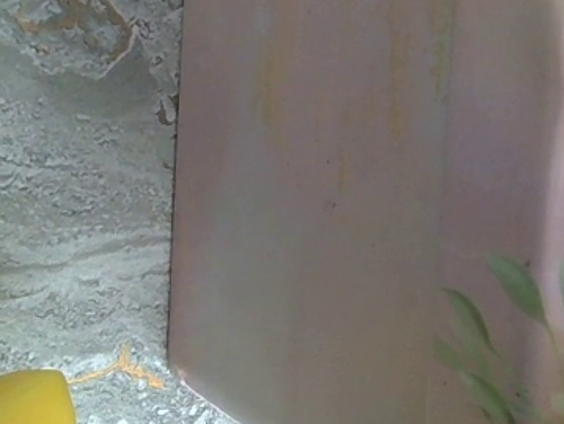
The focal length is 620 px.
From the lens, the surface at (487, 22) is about 7 centimeters away.
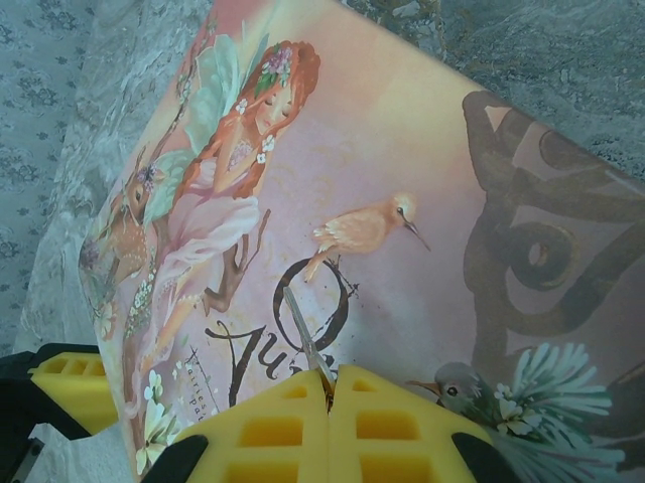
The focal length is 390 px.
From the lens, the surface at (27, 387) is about 21 centimeters away.
